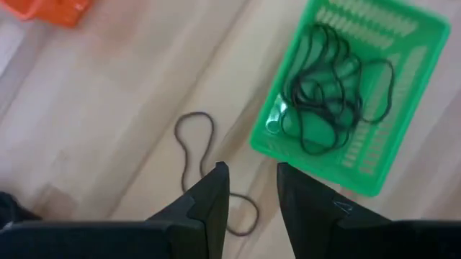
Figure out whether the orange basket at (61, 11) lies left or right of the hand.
Left
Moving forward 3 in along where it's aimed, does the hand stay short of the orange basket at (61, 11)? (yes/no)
Yes
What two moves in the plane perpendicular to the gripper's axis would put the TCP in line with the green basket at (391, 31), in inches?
Right by 5.1 in, up by 2.7 in
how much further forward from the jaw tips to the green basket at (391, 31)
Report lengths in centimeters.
12.6 cm
